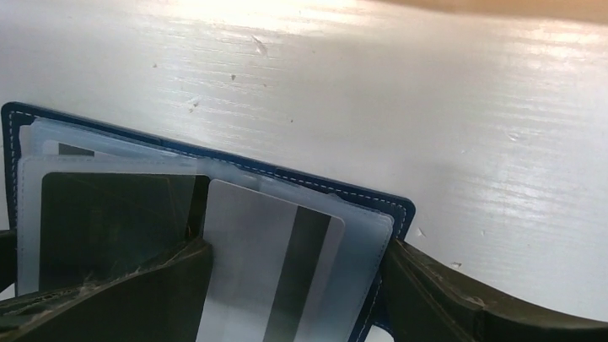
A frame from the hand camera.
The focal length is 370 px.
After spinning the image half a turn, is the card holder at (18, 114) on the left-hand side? no
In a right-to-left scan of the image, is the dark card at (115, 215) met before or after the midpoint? after
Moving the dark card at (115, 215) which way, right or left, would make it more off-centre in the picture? left
